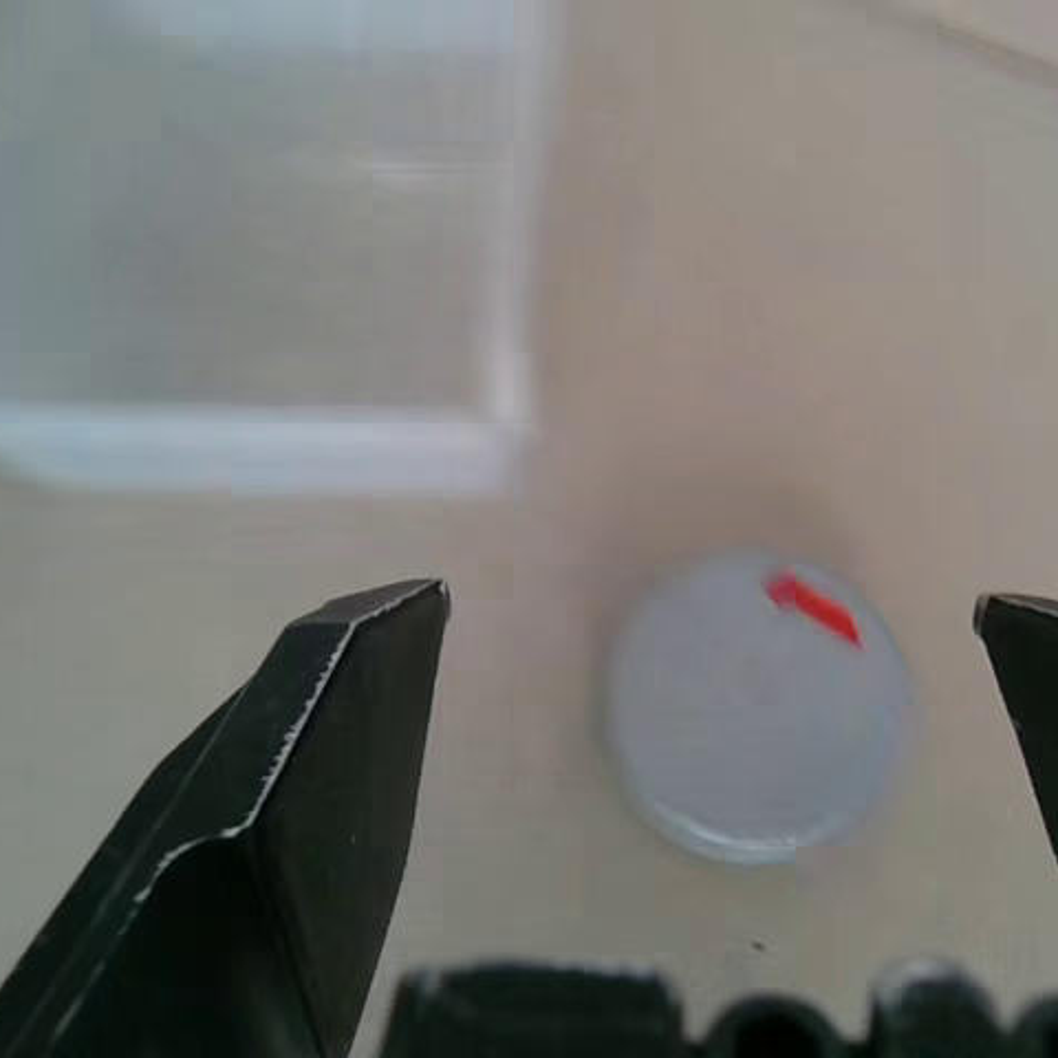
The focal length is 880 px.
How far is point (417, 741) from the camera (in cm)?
8.8
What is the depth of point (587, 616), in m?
0.154
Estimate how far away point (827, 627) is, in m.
0.154
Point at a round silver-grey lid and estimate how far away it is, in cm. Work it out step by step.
Location: (757, 706)
Edges: (717, 859), (785, 562)
Apparent size = √((785 - 717)² + (859 - 562)²) = 305 px
Real size ≈ 5.4 cm
Distance = focal length × real size / apparent size = 880 × 5.4 / 305 = 15.6 cm
